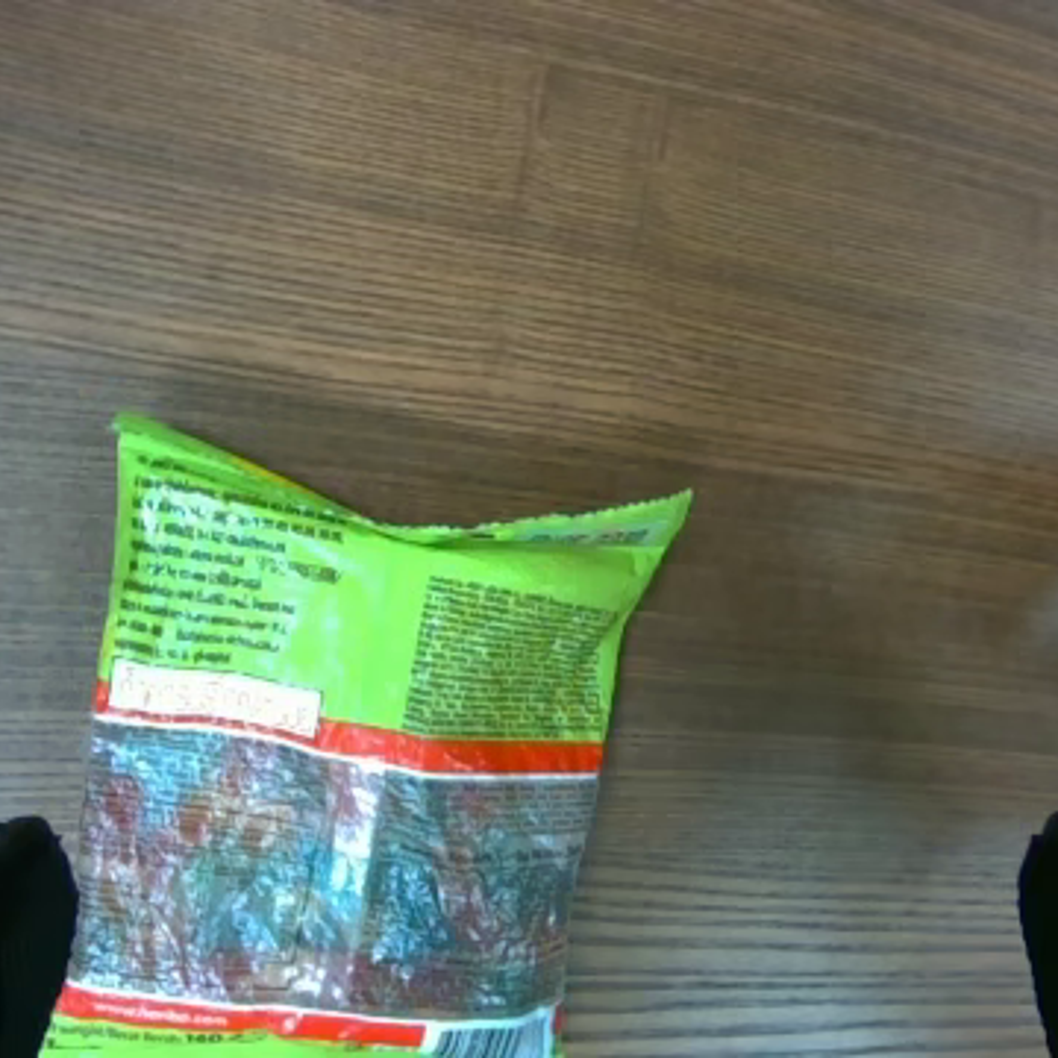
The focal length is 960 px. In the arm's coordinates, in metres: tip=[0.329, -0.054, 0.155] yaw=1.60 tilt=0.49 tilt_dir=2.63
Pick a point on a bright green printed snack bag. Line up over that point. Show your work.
Bright green printed snack bag: at (357, 665)
Spot straight below the gripper: (391, 650)
Offset right in the image ≈ -0.008 m
Offset up in the image ≈ -0.004 m
Image right, in the arm's axes = (cos(yaw), sin(yaw)) = (cos(1.60), sin(1.60)) = (-0.029, 1.000)
Image up, in the arm's axes = (-sin(yaw), cos(yaw)) = (-1.000, -0.029)
Move = offset right × image right + offset up × image up = -0.008 × (-0.029, 1.000) + (-0.004) × (-1.000, -0.029) = (0.004, -0.008) m
New position = tip + move = (0.329, -0.054) + (0.004, -0.008) = (0.333, -0.062) m
Length of the move = √(0.004² + (-0.008)²) = 0.009 m
Already lined up (within 0.02 m)? 0.009 < 0.02, so yes
